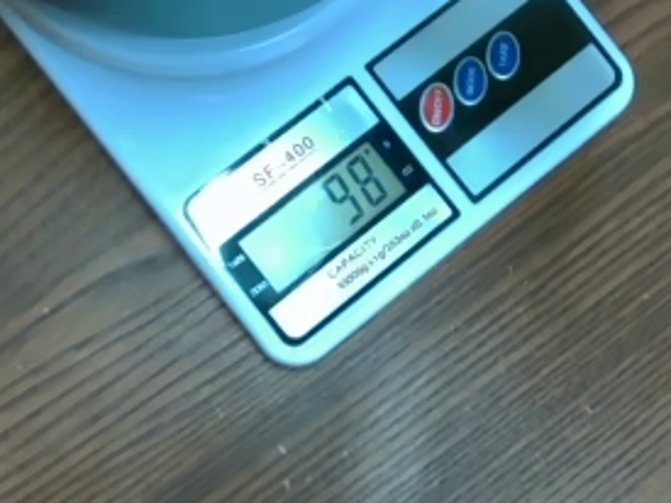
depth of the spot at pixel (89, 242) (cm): 25.7
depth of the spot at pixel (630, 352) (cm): 26.2
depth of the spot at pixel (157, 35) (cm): 21.6
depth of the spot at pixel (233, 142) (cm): 24.4
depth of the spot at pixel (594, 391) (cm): 25.8
